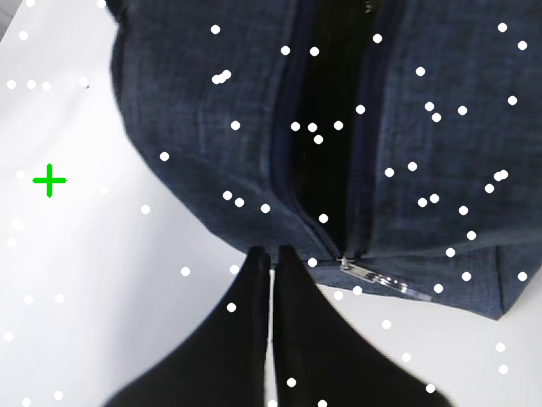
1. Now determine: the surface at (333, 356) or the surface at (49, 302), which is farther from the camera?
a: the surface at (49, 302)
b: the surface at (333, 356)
a
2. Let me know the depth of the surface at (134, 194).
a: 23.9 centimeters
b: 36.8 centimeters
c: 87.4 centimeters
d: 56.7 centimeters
b
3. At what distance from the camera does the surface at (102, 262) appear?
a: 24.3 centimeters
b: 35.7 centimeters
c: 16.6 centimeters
b
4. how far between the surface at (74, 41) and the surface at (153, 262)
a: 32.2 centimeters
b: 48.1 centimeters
a
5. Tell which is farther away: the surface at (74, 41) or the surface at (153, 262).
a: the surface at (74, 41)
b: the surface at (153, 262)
a
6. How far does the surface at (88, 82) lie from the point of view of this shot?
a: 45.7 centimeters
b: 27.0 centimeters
a
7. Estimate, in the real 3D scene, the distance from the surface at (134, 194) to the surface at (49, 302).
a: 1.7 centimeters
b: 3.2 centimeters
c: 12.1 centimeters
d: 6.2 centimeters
c
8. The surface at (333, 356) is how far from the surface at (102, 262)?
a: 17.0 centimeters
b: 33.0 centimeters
b
